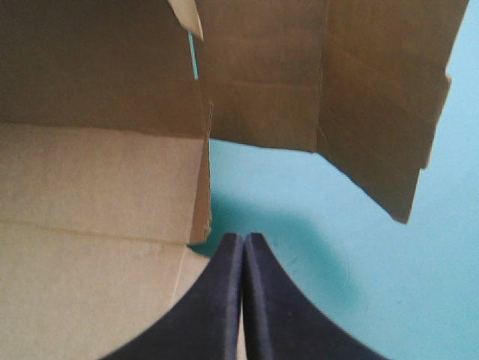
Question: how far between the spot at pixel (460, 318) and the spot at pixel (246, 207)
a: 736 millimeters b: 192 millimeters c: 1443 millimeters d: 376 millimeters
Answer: b

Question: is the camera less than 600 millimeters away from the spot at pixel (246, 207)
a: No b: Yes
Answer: b

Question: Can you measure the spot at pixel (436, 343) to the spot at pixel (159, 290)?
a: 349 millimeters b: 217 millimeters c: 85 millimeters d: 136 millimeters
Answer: b

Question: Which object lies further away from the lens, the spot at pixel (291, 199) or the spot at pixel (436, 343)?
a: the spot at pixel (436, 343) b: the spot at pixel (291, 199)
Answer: b

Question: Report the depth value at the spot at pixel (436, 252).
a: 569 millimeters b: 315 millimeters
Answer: b

